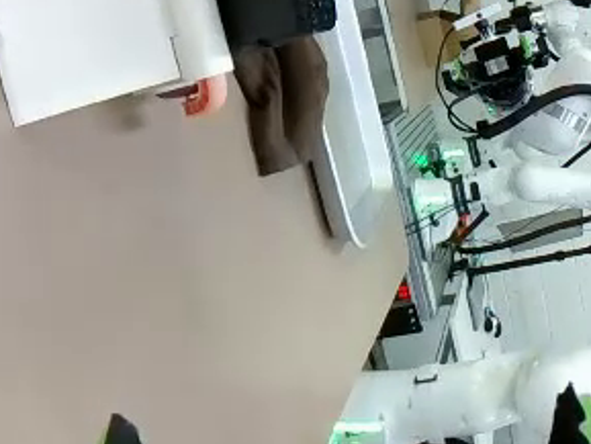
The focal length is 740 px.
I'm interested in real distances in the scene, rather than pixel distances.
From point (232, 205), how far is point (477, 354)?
87.87 inches

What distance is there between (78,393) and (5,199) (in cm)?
10.3

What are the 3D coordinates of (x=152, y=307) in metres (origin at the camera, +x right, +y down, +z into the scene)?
(-0.085, 0.051, 0.431)

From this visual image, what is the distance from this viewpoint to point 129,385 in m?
0.39

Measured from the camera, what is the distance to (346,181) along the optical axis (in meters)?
0.90

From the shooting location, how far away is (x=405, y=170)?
236.1 centimetres

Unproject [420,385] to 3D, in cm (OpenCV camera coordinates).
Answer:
(18.3, 24.0, 105.5)

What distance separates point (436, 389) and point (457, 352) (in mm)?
1322

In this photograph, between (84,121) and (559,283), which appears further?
(559,283)

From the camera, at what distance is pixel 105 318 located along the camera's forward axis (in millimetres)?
384

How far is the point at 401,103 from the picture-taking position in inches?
87.13

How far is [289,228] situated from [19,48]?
14.86 inches

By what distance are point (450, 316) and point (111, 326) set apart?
81.12 inches

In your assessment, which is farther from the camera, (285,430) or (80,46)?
(285,430)

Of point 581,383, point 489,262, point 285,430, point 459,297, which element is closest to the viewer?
point 285,430

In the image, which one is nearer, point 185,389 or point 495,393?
point 185,389

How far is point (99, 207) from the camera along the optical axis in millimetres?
397

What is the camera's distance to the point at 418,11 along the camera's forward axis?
2.64 meters

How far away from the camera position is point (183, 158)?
50.5 cm

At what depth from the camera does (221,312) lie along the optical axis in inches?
20.53

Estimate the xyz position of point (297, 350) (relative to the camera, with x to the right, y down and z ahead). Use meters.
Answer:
(0.001, 0.114, 0.648)

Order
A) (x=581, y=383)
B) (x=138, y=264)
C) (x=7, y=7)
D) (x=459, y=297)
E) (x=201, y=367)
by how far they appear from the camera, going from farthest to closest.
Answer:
(x=459, y=297), (x=581, y=383), (x=201, y=367), (x=138, y=264), (x=7, y=7)

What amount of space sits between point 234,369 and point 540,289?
3823mm
